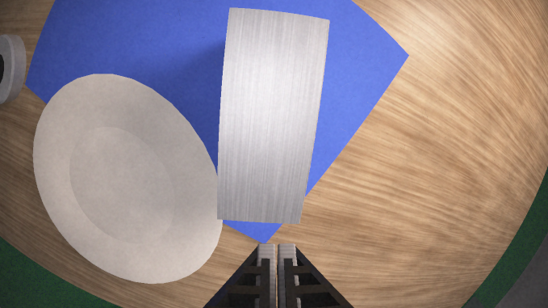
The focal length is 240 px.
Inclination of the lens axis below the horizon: 71 degrees
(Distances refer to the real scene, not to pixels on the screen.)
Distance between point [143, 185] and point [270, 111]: 0.165 m
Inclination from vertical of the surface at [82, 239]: 69 degrees
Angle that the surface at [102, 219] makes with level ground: 0 degrees
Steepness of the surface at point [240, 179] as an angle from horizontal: 0 degrees
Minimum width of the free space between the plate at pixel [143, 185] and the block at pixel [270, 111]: 0.008 m
